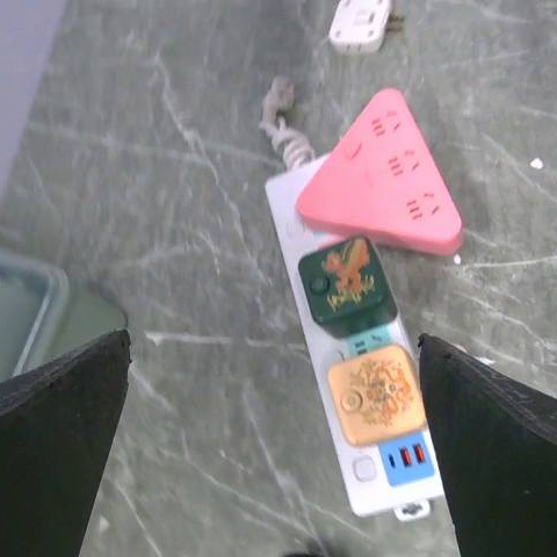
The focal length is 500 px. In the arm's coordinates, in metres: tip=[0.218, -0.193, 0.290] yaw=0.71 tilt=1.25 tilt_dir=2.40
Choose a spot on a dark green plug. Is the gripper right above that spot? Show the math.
Dark green plug: at (340, 272)
Going straight down, the gripper lands at: (388, 404)
Gap right in the picture ≈ -0.029 m
Gap up in the picture ≈ 0.092 m
Picture right, in the arm's axes = (cos(yaw), sin(yaw)) = (cos(0.71), sin(0.71)) = (0.758, 0.652)
Picture up, in the arm's axes = (-sin(yaw), cos(yaw)) = (-0.652, 0.758)
Move = gap right × picture right + gap up × picture up = -0.029 × (0.758, 0.652) + 0.092 × (-0.652, 0.758) = (-0.082, 0.051) m
Goal = tip + move = (0.218, -0.193) + (-0.082, 0.051) = (0.136, -0.142) m
Distance to move = √((-0.082)² + 0.051²) = 0.097 m
Lined up (within 0.02 m)? 0.097 ≥ 0.02, so no
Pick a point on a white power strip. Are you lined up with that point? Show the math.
White power strip: at (375, 496)
Going straight down, the gripper lands at: (388, 404)
Gap right in the picture ≈ -0.023 m
Gap up in the picture ≈ -0.059 m
Picture right, in the arm's axes = (cos(yaw), sin(yaw)) = (cos(0.71), sin(0.71)) = (0.758, 0.652)
Picture up, in the arm's axes = (-sin(yaw), cos(yaw)) = (-0.652, 0.758)
Move = gap right × picture right + gap up × picture up = -0.023 × (0.758, 0.652) + (-0.059) × (-0.652, 0.758) = (0.021, -0.060) m
Goal = tip + move = (0.218, -0.193) + (0.021, -0.060) = (0.239, -0.253) m
Distance to move = √(0.021² + (-0.060)²) = 0.064 m
Lined up (within 0.02 m)? 0.064 ≥ 0.02, so no
